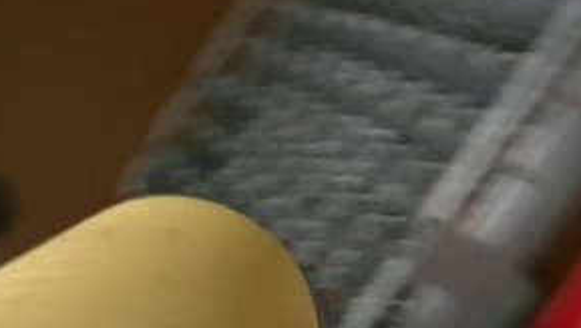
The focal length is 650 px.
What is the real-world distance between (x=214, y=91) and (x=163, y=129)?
0.074 metres

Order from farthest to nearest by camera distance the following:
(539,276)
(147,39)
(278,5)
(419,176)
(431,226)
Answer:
1. (147,39)
2. (278,5)
3. (419,176)
4. (539,276)
5. (431,226)

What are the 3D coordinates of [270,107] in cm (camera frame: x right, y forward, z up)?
(-2.0, 73.6, 6.0)

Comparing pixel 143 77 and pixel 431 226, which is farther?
pixel 143 77

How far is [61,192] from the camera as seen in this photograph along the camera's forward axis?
909 millimetres

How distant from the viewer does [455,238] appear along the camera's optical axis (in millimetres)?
377

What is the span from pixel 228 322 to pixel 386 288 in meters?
0.289

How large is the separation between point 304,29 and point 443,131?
0.909 feet

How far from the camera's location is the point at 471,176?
37.2 centimetres

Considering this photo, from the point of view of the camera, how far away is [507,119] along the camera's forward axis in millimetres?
370

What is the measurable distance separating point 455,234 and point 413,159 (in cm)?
15.7

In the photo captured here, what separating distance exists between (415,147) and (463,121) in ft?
0.159

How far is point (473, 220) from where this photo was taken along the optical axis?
1.257 ft

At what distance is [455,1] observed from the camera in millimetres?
565

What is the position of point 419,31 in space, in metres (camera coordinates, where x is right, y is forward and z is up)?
(0.116, 0.590, 0.117)

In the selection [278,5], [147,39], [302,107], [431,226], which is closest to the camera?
[431,226]

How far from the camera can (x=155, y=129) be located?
942mm

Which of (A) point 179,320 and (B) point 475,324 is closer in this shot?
(A) point 179,320

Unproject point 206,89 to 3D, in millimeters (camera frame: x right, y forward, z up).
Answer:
(-98, 795, 86)

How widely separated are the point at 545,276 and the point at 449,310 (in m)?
0.071

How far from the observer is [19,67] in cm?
86.1

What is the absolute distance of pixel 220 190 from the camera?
2.426ft

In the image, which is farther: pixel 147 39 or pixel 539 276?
pixel 147 39
